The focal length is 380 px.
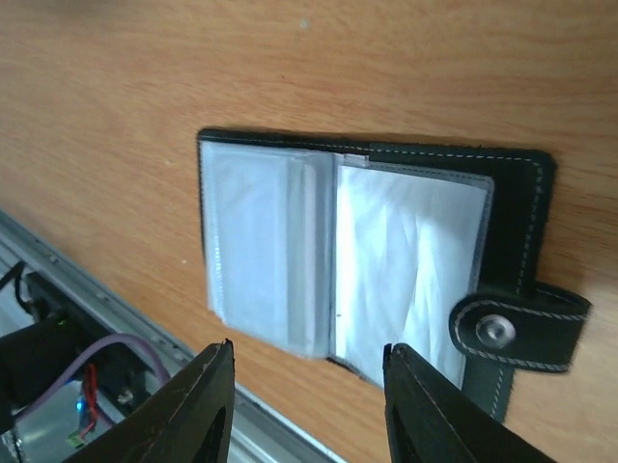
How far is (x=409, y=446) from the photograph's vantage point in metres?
0.079

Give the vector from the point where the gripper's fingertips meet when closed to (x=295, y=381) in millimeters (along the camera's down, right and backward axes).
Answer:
(48, -6, -108)

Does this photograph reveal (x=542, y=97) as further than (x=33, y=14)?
No

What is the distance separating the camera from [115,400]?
1.099 feet

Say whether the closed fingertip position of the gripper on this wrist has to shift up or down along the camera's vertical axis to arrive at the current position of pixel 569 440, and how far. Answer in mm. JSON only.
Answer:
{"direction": "down", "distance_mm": 38}

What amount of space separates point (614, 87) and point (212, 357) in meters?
0.121

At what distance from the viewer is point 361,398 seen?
0.587ft

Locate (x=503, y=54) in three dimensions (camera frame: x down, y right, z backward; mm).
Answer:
(-51, 58, -110)

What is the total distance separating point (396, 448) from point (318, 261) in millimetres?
83

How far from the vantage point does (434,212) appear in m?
0.125

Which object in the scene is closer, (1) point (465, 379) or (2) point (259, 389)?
(1) point (465, 379)

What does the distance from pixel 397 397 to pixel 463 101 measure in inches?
3.56

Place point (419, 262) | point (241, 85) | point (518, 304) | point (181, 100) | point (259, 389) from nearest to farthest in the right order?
point (518, 304)
point (419, 262)
point (241, 85)
point (181, 100)
point (259, 389)

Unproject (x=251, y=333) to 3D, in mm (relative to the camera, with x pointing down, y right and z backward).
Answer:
(53, -28, -192)

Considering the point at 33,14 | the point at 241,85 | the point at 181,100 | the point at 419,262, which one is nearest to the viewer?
the point at 419,262

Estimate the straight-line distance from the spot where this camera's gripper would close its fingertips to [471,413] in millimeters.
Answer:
44

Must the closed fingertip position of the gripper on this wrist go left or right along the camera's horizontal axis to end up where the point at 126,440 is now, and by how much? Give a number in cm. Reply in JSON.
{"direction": "left", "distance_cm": 2.7}

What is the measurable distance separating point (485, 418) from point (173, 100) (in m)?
0.199

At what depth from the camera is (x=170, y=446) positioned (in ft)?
0.193

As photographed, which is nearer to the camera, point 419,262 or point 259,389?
point 419,262

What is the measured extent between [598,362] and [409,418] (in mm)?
80

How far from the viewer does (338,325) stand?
0.538 feet

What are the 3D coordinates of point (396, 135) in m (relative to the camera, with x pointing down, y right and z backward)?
(-0.033, 0.032, -0.135)

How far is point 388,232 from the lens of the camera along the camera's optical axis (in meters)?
0.137

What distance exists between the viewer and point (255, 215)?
0.557ft

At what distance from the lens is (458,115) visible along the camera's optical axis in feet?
0.399

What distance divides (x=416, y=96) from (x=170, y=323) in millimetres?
222
